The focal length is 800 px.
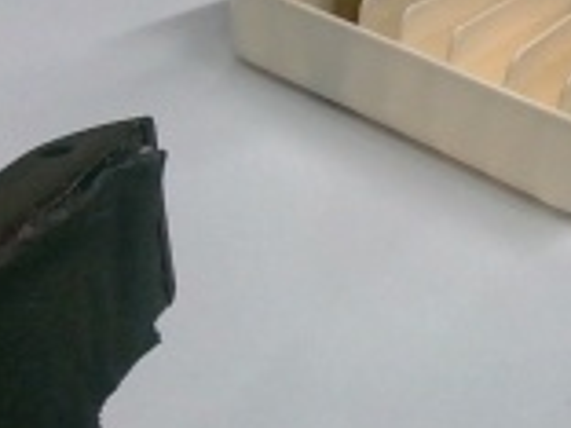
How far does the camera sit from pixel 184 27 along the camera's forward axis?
44.8 cm

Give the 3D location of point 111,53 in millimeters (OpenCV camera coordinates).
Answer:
(-84, -81, 421)

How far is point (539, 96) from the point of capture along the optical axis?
1.085ft

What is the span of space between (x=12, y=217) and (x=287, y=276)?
23.0cm

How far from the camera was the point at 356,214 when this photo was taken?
325 millimetres

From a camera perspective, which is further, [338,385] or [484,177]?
[484,177]

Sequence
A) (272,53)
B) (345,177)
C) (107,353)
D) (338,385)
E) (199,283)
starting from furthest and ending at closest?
(272,53), (345,177), (199,283), (338,385), (107,353)

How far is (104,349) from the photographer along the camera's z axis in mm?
78

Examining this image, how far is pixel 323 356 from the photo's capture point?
0.267 m

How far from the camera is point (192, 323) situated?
0.278 meters

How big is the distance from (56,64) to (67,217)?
0.358 metres

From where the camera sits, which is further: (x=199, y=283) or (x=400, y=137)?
(x=400, y=137)

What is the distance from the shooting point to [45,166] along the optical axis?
0.076m

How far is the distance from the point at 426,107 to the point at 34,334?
0.288 m

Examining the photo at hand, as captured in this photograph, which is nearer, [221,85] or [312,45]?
[312,45]

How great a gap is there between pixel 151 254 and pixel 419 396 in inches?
7.39

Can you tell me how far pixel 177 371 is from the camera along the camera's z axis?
0.863 feet

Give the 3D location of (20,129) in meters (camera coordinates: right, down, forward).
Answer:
(-0.106, -0.036, 0.363)

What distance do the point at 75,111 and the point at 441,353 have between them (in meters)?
0.199

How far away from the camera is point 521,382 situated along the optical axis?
0.258 metres

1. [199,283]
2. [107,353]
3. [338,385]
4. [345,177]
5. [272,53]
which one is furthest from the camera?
[272,53]

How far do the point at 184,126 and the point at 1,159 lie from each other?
0.071m

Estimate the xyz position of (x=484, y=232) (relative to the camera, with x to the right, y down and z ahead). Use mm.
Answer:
(80, 8, 317)
